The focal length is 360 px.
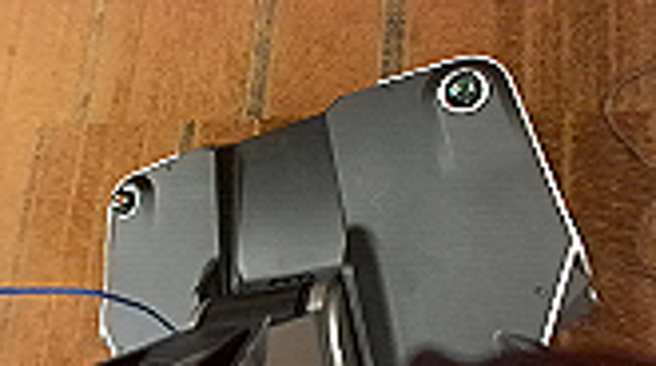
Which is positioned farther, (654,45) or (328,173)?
(654,45)

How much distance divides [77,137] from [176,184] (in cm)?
67.4

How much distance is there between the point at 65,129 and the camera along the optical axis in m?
1.026

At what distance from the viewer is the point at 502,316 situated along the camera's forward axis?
14.11 inches

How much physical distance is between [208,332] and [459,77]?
1.216 feet

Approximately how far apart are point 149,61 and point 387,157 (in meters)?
0.795

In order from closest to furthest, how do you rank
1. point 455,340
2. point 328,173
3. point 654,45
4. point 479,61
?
point 455,340 < point 479,61 < point 328,173 < point 654,45

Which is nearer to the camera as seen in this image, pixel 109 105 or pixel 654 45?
pixel 654 45

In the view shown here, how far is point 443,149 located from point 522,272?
0.155 m

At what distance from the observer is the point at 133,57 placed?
3.156 ft

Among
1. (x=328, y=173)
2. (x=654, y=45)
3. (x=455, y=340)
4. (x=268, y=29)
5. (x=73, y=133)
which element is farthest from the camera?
(x=73, y=133)

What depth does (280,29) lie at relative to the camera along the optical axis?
0.844 meters

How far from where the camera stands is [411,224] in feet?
1.350

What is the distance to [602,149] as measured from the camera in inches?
23.29

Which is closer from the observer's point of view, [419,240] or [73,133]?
[419,240]

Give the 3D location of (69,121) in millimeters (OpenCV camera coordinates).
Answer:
(-743, -178, 1026)

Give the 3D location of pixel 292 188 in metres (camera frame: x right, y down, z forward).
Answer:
(-0.052, 0.009, 0.521)

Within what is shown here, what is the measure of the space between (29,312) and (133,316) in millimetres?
764

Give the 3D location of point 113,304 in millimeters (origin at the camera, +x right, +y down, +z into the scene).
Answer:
(-335, 190, 558)

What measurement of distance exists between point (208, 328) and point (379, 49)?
0.634 metres

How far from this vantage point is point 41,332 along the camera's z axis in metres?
0.975

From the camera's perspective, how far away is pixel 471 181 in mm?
402

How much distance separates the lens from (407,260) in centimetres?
40.2
